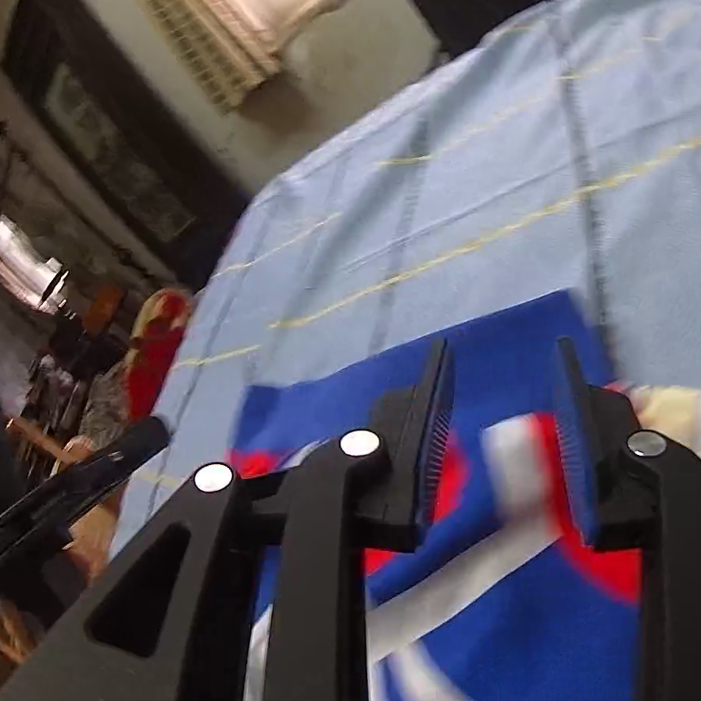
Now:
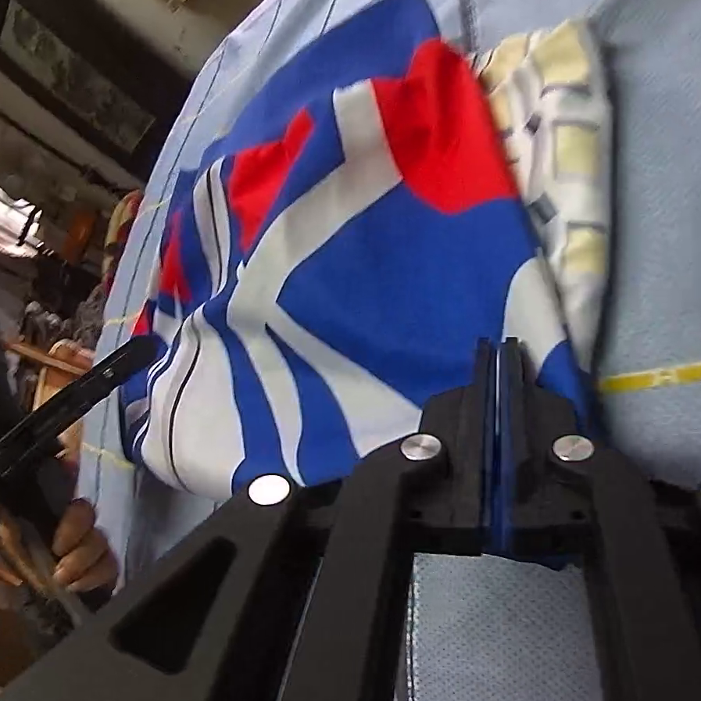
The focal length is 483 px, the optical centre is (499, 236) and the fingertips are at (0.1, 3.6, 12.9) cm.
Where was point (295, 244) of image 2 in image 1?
[438, 603]
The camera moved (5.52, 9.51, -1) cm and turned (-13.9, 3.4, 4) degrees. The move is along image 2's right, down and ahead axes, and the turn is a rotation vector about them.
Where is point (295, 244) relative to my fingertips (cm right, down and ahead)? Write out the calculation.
Same point in image 1: (438, 603)
Lens distortion: too large to triangulate
Estimated depth ≈ 16.1 cm
Right of the camera ≈ -7.3 cm
Down from the camera ≈ 0.3 cm
From the fingertips = (right, down, depth) - fingertips = (-7.3, 0.3, 16.1) - (0.1, 3.6, 12.9) = (-7.4, -3.3, 3.2) cm
Between the fingers? no
